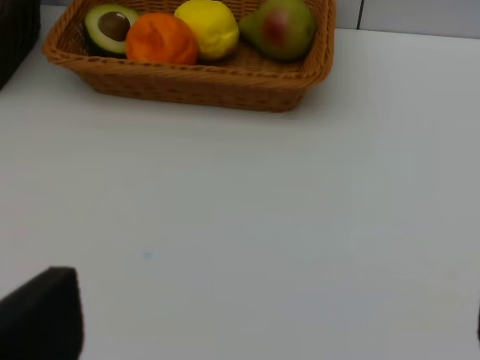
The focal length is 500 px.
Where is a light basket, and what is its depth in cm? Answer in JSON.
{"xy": [193, 84], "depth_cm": 49.4}
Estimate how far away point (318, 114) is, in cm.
53.4
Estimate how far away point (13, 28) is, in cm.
53.9
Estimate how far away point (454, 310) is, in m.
0.377
